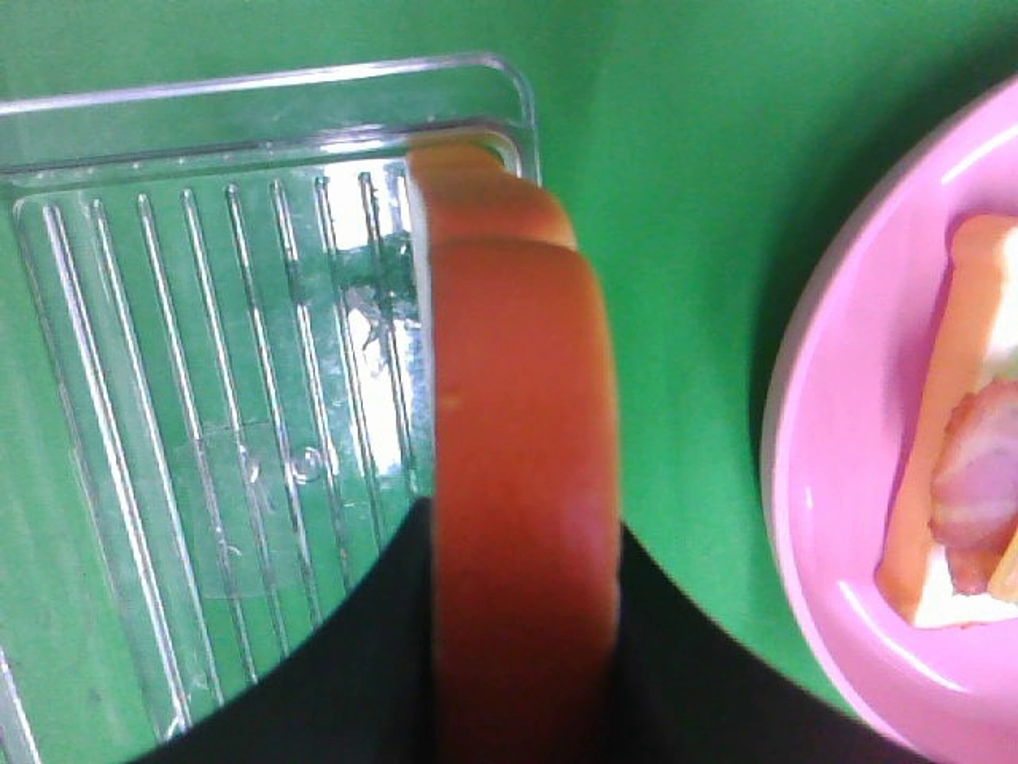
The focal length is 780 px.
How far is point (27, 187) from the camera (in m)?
0.19
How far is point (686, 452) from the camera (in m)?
0.23
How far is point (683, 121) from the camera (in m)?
0.20
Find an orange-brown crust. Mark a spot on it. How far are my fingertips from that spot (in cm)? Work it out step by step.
Where the fingertips would meet: pixel (505, 553), depth ≈ 12.1 cm
Orange-brown crust: pixel (525, 479), depth ≈ 7.3 cm
Forward = object depth - fingertip depth = 7.3 - 12.1 = -4.8 cm
Right of the fingertips ≈ 0.2 cm
Down from the fingertips ≈ -1.9 cm
Distance = sqrt(forward^2 + right^2 + down^2) = sqrt((-4.8)^2 + 0.2^2 + (-1.9)^2) = 5.2 cm
